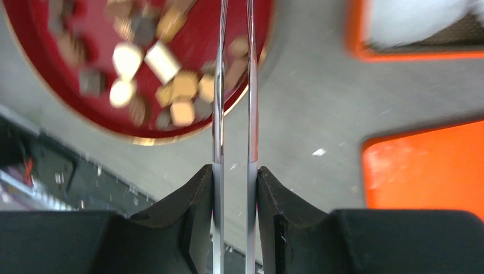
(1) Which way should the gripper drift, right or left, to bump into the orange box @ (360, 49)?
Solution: Right.
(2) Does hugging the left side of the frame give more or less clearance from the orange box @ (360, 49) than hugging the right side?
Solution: More.
